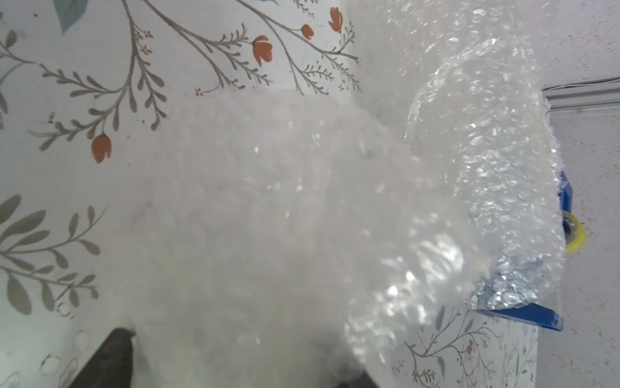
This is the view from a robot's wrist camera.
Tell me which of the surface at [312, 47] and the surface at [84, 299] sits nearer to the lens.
The surface at [84, 299]
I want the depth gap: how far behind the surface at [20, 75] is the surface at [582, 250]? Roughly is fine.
602 mm
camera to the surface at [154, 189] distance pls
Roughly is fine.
124 mm
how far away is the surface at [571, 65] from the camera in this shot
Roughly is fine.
653 mm
